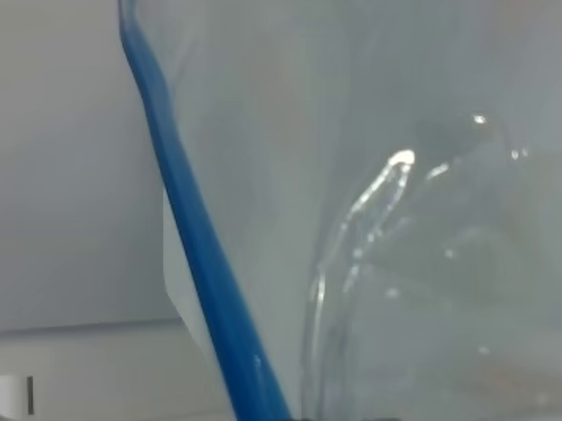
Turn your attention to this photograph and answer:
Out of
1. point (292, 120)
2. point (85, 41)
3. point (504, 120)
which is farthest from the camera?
point (85, 41)

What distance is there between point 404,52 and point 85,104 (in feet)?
1.651

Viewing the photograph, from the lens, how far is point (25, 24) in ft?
2.619

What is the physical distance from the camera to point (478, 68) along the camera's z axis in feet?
1.129

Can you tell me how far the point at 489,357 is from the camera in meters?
0.332

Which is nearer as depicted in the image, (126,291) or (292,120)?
(292,120)

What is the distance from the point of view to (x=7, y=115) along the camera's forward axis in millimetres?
834

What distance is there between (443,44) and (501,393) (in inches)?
5.25

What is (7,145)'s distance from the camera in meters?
0.847

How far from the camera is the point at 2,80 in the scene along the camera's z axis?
81.8 cm

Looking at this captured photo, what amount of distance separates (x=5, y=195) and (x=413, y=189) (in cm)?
57.9

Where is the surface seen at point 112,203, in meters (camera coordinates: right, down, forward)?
(-0.161, -0.007, 0.905)

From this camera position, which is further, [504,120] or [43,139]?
[43,139]

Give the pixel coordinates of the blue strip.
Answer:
[200, 259]

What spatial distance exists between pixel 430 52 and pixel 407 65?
19 millimetres

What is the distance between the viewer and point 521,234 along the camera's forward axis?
0.318 m

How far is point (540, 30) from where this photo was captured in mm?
311

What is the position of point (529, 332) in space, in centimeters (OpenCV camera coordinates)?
(8.3, 4.1, 31.4)
